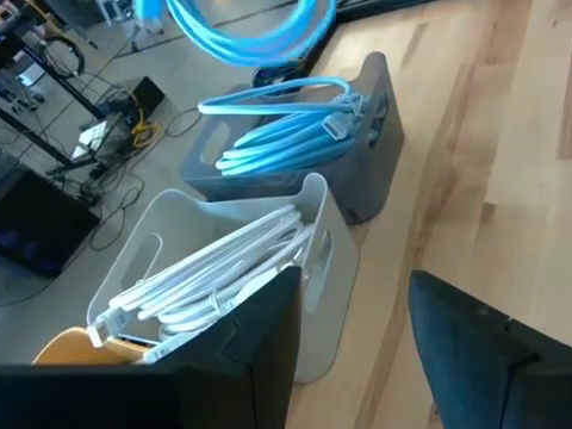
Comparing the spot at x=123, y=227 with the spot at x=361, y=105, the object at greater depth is the spot at x=123, y=227.
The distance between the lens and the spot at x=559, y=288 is 0.7 ft.
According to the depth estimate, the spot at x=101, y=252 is 8.7 ft from the camera.
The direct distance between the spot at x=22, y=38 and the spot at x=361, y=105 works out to 11.8 ft.
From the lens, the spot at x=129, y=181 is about 10.3 ft away.
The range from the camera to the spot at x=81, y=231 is 9.6 ft.
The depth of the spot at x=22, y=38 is 9.9 ft.
